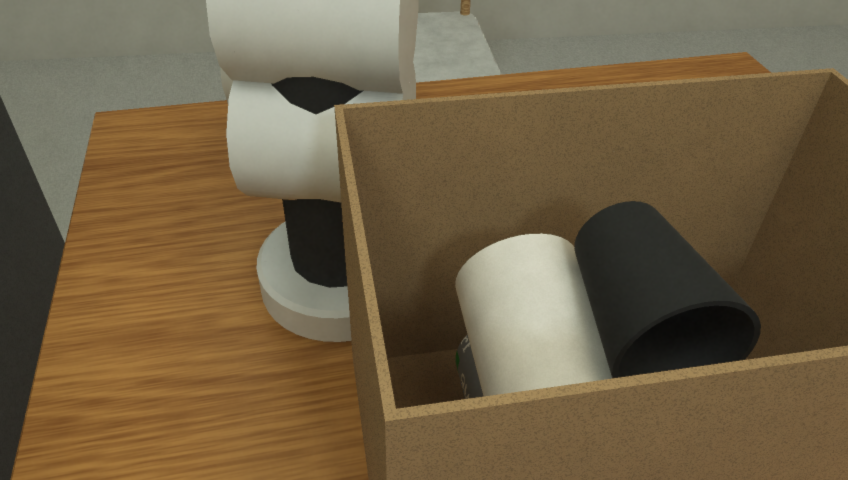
Is the spot at pixel (584, 259) nearer to the point the photo was taken from than the cup at pixel (656, 287)? True or false?
false
How much distance separates the camera from the spot at pixel (658, 360)?
350 mm
Assess if the spot at pixel (723, 450) is at a larger distance from the camera than the spot at pixel (486, 137). True or false?
false
